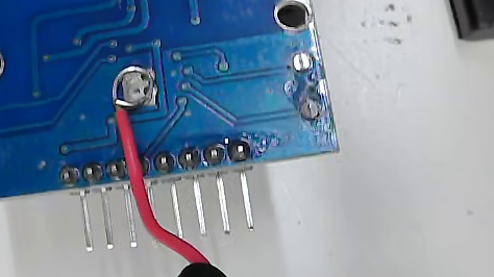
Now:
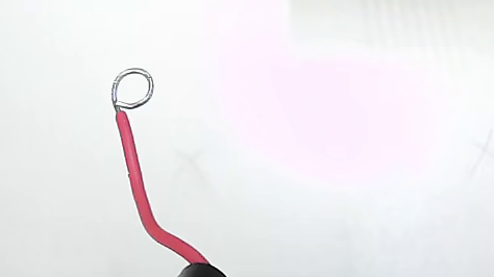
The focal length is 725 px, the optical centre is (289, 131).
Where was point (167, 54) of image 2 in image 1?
out of view
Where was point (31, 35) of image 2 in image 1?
out of view
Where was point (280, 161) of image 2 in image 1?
out of view
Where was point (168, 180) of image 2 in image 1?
out of view
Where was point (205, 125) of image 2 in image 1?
out of view
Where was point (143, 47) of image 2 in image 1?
out of view
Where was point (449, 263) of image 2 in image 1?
out of view
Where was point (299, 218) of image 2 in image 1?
out of view
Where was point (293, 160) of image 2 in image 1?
out of view
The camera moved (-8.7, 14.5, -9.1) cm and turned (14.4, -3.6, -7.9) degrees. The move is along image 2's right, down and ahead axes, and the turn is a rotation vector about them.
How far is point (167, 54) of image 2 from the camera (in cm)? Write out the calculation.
In image 1: out of view, so can't triangulate
Depth by eye ≈ 28.3 cm
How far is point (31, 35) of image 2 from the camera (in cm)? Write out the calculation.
In image 1: out of view, so can't triangulate
Depth by eye ≈ 28.6 cm
